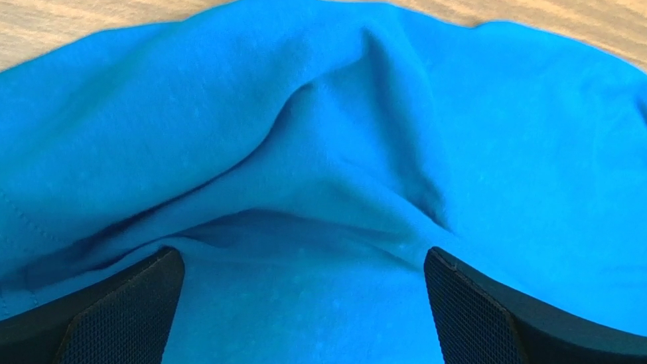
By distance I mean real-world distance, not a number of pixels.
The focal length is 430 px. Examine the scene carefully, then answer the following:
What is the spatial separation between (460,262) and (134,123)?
0.105 metres

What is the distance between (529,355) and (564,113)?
0.176m

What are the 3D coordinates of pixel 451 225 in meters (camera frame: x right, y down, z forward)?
(0.056, 0.019, 0.190)

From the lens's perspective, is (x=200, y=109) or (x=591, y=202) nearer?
(x=200, y=109)

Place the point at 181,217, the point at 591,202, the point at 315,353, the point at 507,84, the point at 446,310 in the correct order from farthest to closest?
the point at 591,202 → the point at 507,84 → the point at 315,353 → the point at 181,217 → the point at 446,310

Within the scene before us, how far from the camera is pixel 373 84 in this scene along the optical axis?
0.166 meters

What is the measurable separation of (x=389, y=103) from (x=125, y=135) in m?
0.095

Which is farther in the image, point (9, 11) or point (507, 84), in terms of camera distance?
point (507, 84)

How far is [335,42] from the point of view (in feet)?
0.499

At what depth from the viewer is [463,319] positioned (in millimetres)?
109

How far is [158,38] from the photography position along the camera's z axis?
13.6cm

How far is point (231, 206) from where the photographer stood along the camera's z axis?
0.150 metres

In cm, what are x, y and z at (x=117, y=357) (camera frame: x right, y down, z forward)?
(-4.9, 4.2, 9.9)

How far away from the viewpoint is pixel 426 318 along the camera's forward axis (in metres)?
0.197

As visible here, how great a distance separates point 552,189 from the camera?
0.730ft

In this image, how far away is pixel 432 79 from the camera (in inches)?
7.19

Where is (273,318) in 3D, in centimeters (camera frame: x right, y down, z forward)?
(-2.0, 5.4, 16.9)

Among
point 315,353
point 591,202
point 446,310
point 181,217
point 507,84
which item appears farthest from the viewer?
point 591,202

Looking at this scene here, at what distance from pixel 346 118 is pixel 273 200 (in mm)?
42

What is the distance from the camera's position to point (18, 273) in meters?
0.132

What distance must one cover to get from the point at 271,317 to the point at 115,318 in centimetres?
7.7

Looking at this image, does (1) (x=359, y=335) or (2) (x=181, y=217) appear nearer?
(2) (x=181, y=217)

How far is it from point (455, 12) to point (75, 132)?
0.153 m
